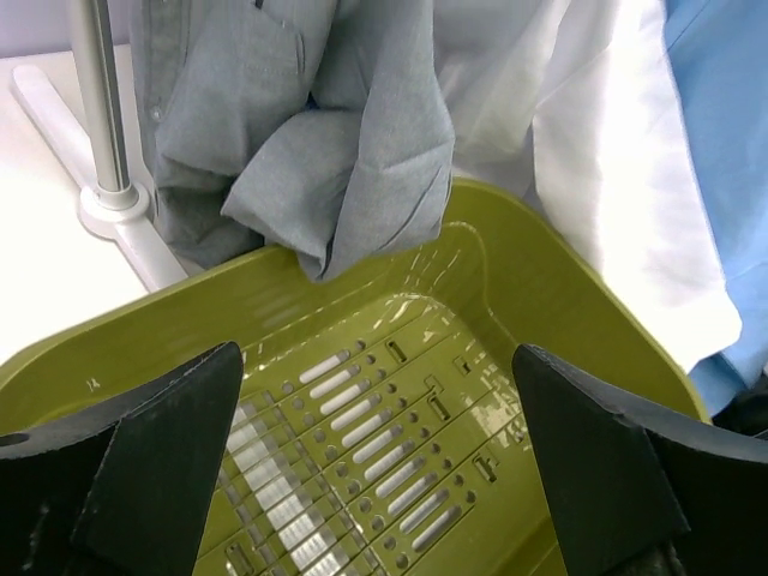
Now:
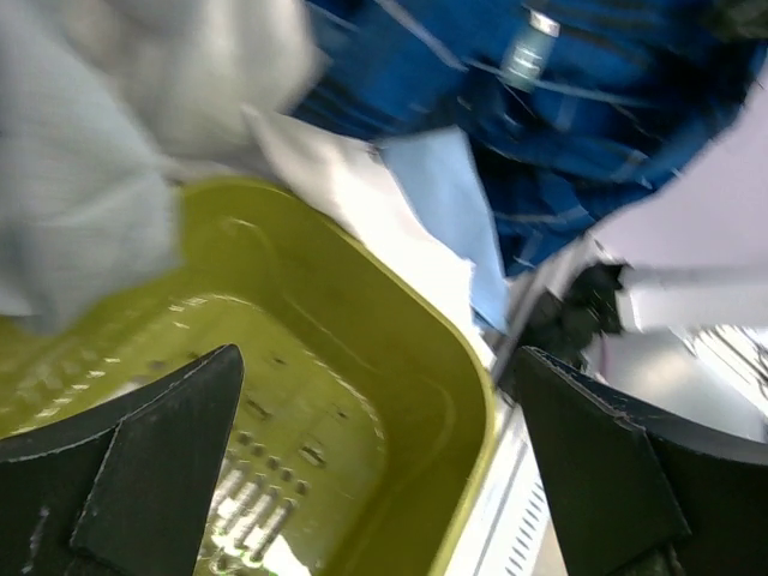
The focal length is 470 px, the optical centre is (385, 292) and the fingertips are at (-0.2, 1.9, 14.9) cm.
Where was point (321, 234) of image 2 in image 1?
[544, 247]
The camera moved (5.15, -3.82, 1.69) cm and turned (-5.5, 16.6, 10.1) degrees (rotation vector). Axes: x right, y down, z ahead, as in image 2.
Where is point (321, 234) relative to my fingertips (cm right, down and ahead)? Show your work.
In image 1: (544, 247)
Lens distortion: small
Without the rotation = (544, 247) rotated by (5.5, -16.6, -10.1) degrees = (390, 190)
Parallax in x = 390 − 321 = 69 px
Pixels from centre = 390 − 385 = 5 px
Depth = (focal length × move right − pixels from centre × move ahead) / parallax = (470 × 5.15 − 5 × 1.69) / 69 = (2420.5 − 8.45) / 69 = 2412.05 / 69 = 35.0 cm
Right of the camera = (x − centre x) × depth / focal length = (321 − 385) × 35.0 / 470 = -4.8 cm
Down from the camera = (y − centre y) × depth / focal length = (234 − 292) × 35.0 / 470 = -4.3 cm
From the fingertips = (right, down, depth) − fingertips = (-4.8, -4.3, 35.0) − (-0.2, 1.9, 14.9) = (-4.6, -6.2, 20.1) cm
Would closing now pinch that exact spot? no
